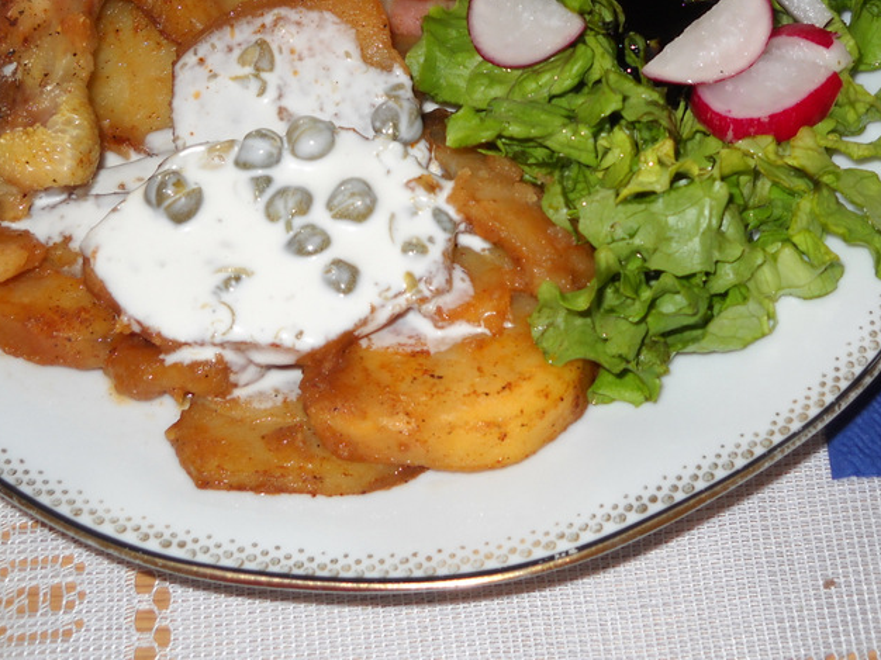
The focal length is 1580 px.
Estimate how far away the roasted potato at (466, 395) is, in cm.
29.3
